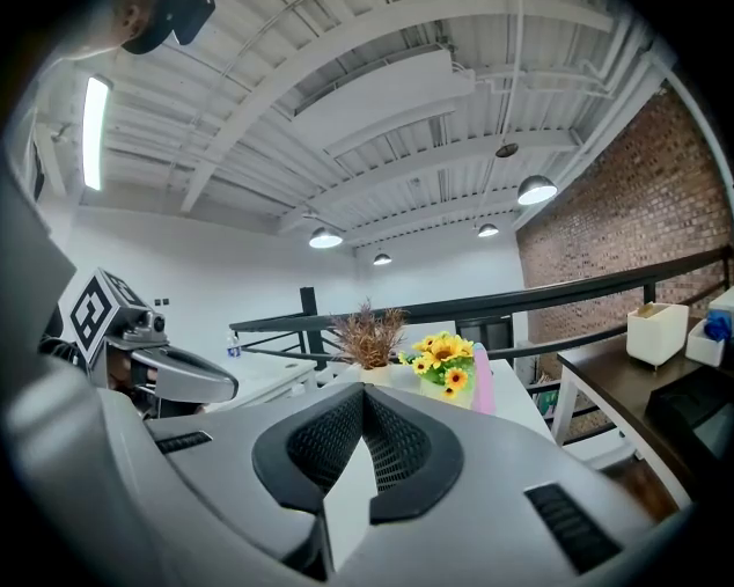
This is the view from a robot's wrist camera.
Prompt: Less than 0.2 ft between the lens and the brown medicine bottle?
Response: can't see any brown medicine bottle

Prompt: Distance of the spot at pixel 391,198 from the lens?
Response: 10 ft

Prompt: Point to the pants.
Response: can't see any pants

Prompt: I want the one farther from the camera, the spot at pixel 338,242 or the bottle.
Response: the spot at pixel 338,242

